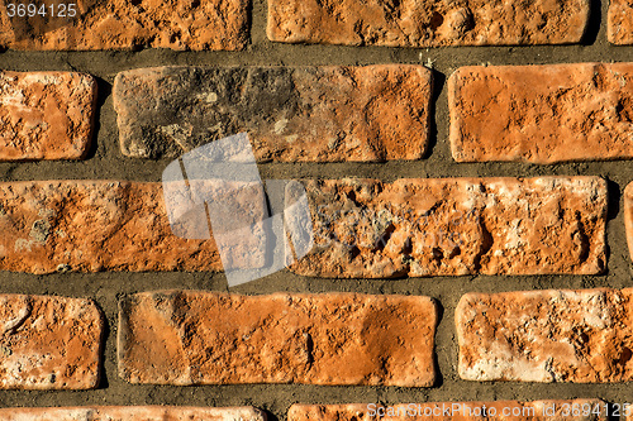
Question: Tell me the distance between the camera and the brick @ x=277, y=110.
Answer: 519 mm

Question: Quick one: depth of the weathered brick @ x=277, y=339?
Answer: 519 mm

Question: I'm wondering how far the brick @ x=277, y=110 is from the spot at x=195, y=345.
Answer: 173 mm

Question: How much distance separates the camera from the spot at x=210, y=341?
Answer: 519 mm

Question: I want to know how far the weathered brick @ x=277, y=339 is from the spot at x=210, y=341.
Answer: 47 mm

Question: i need the depth for the spot at x=623, y=132
Answer: 520 mm

Question: Give the depth of the spot at x=195, y=345 relative to the camera.
Answer: 519 mm

